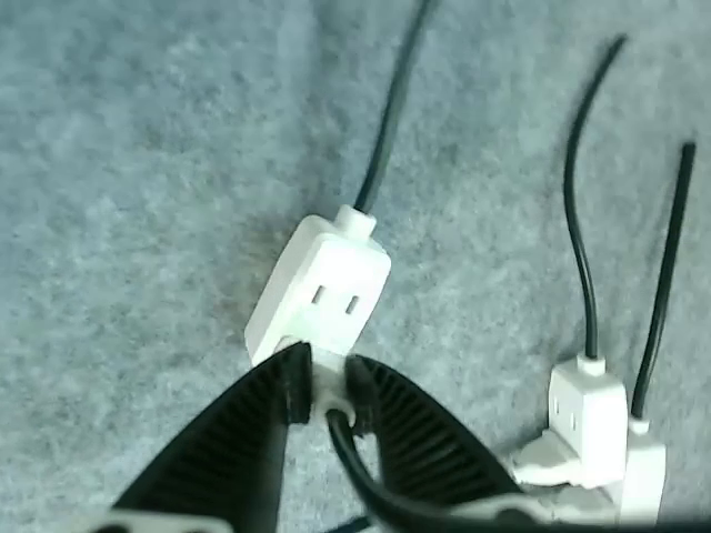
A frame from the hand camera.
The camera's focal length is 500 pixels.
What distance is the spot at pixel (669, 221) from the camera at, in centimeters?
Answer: around 18.7 cm
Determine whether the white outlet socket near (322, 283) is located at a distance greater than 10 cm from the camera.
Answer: yes
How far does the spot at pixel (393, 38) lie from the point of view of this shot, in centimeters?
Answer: around 13.5 cm
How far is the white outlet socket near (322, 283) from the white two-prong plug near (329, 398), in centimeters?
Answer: around 3.2 cm
